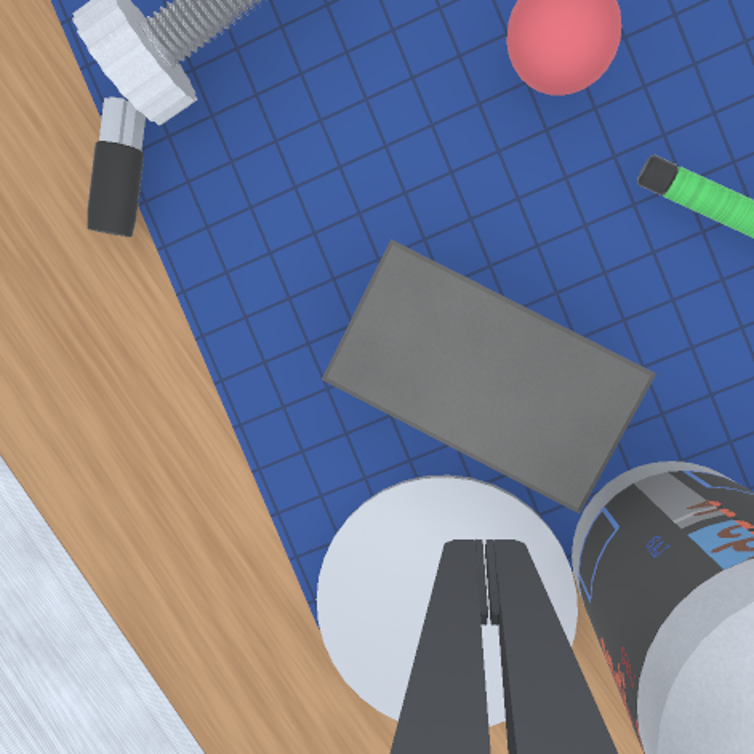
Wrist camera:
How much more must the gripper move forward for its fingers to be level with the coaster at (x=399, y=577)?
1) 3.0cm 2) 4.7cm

2)

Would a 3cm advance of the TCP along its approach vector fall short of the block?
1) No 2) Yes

2)

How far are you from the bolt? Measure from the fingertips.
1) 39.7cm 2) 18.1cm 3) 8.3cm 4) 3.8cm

2)

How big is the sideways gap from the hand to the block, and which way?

0.5cm to the right

